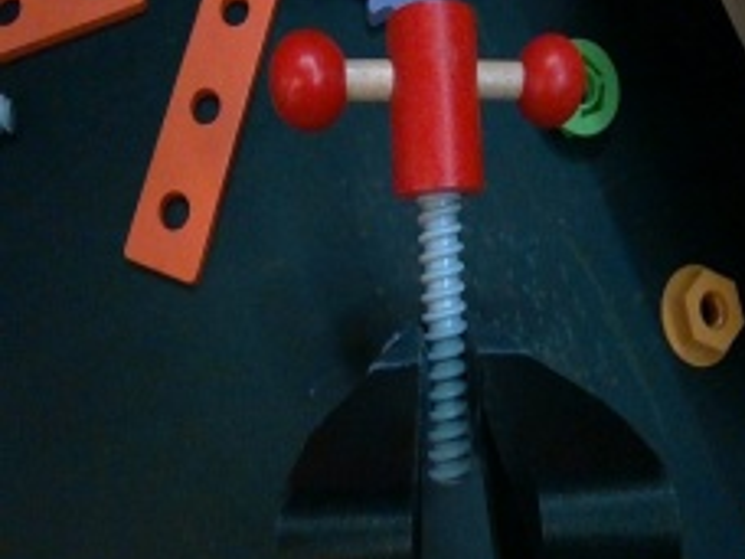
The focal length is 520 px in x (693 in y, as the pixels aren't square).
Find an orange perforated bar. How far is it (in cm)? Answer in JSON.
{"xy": [171, 227], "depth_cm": 21.2}
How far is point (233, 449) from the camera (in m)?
0.199
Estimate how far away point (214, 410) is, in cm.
20.1
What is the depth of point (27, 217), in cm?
20.8
